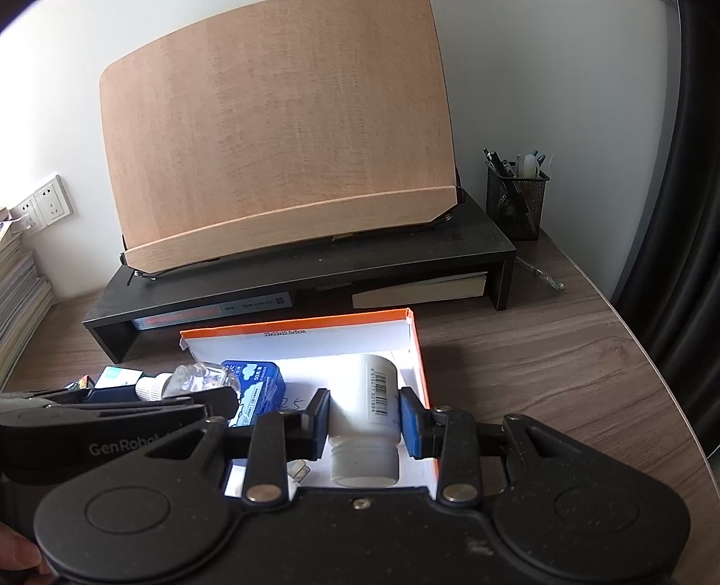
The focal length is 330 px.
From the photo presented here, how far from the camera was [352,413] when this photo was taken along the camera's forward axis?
121 mm

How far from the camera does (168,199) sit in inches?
12.14

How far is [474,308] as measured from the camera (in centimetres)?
34.6

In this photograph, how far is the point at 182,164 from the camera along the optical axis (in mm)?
293

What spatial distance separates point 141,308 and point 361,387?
293 millimetres

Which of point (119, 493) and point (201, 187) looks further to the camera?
point (201, 187)

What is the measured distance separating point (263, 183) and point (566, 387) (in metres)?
0.349

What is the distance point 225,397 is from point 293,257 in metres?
0.187

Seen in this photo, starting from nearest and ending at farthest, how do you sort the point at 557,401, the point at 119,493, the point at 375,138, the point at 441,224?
the point at 119,493 → the point at 557,401 → the point at 375,138 → the point at 441,224

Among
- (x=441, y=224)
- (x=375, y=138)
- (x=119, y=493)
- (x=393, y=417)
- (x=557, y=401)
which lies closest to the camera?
(x=119, y=493)

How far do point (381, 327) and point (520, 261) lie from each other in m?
0.224

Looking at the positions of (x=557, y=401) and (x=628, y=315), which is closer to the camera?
(x=557, y=401)

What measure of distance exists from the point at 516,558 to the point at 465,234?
31.2 cm

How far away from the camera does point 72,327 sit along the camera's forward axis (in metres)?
0.429

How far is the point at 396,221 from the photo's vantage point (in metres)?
0.322

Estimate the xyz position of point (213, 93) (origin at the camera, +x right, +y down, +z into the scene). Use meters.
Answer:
(-0.151, -0.226, 0.262)

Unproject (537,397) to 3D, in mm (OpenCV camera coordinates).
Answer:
(152, 70, 256)

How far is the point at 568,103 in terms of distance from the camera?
36.9 cm

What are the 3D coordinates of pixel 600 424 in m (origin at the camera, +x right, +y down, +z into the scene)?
(0.203, 0.092, 0.222)

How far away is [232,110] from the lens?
0.897 ft

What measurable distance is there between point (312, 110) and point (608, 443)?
1.318 feet

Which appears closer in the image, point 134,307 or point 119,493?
point 119,493

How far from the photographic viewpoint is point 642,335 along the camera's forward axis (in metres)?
0.563
